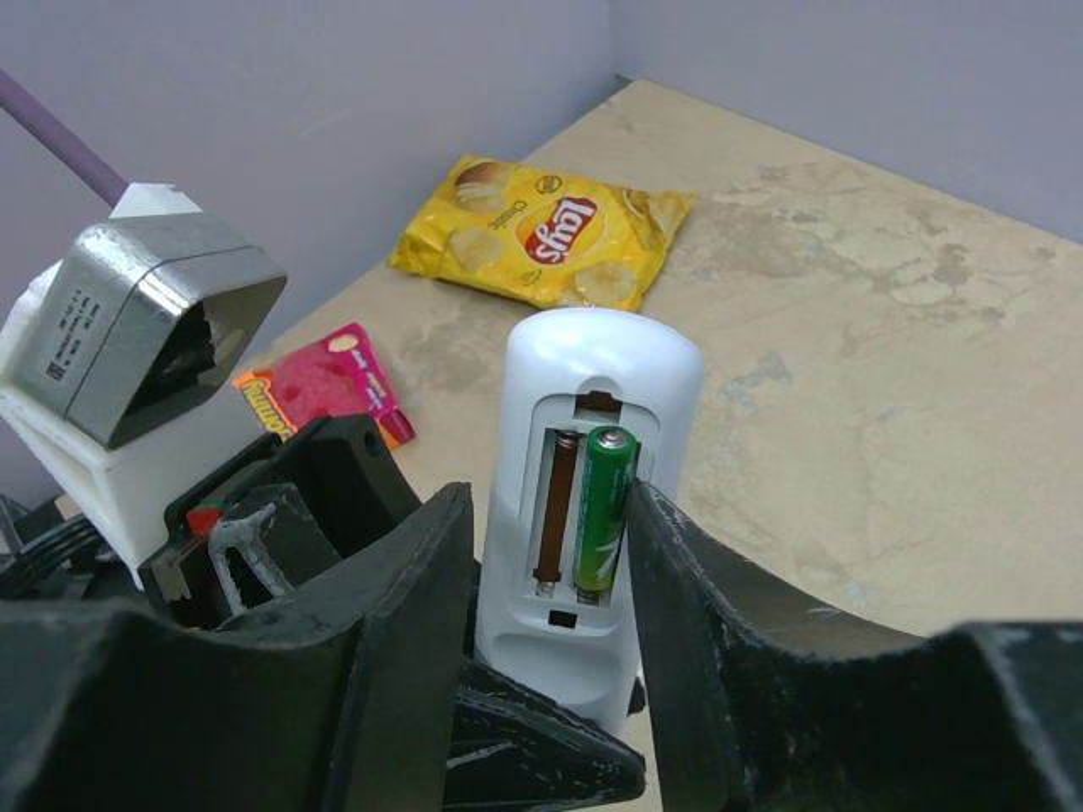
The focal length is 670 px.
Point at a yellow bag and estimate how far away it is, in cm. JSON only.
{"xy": [538, 237], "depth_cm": 57.8}
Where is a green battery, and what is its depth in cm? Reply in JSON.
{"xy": [611, 447], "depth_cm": 13.9}
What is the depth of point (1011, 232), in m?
0.533
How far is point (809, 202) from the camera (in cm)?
58.7
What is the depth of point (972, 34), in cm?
48.5
